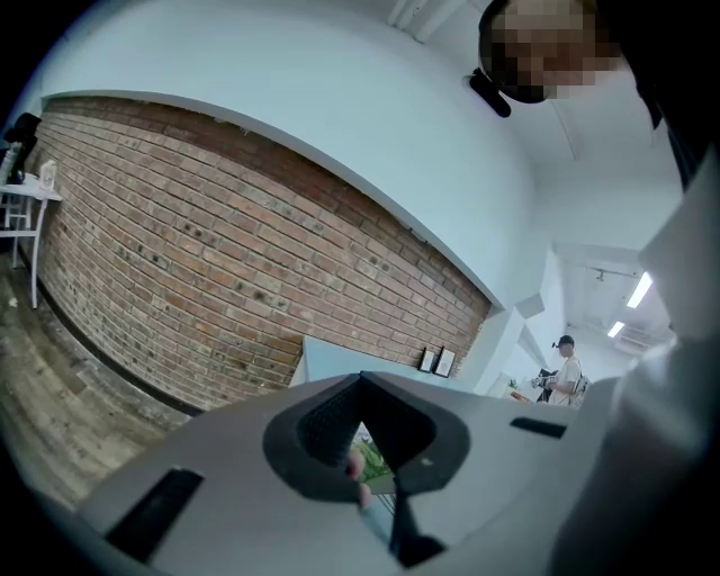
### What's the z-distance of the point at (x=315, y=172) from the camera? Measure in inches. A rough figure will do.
The point at (x=315, y=172) sits about 24 inches away.

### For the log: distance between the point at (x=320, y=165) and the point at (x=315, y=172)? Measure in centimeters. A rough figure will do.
Best guess: 4 centimeters.

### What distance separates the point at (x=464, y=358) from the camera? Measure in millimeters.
Its depth is about 1233 millimeters.

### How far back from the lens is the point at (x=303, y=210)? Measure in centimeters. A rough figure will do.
Roughly 64 centimeters from the viewpoint.

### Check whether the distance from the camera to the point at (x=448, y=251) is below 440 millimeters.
Nope

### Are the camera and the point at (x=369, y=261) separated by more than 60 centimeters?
Yep

